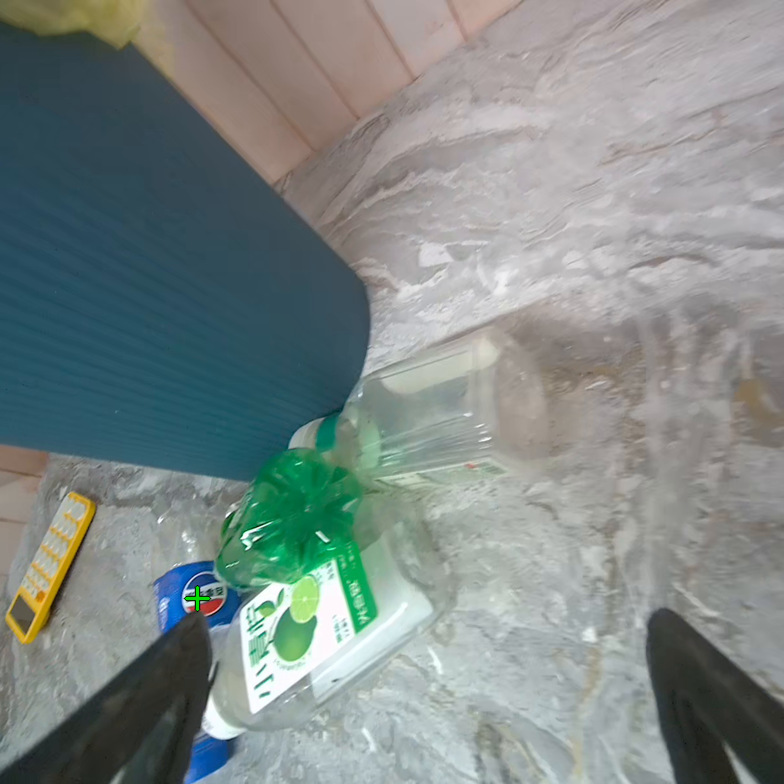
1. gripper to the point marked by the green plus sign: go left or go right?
Relative to my fingers, the point marked by the green plus sign is on my left.
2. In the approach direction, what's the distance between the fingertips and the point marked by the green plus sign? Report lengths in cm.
Counting only the direction the gripper points, the point marked by the green plus sign is ahead of the jaw tips by 13.7 centimeters.
